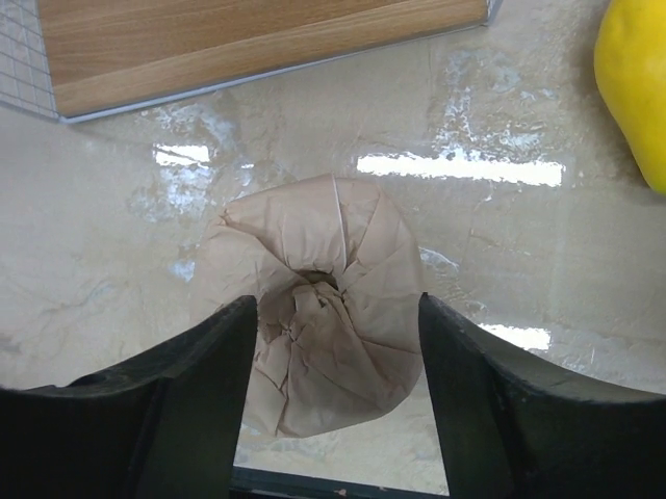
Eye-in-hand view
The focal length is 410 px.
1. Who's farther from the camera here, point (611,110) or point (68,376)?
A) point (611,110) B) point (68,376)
B)
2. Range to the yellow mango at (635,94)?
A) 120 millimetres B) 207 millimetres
B)
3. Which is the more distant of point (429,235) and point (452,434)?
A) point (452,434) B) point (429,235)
B)
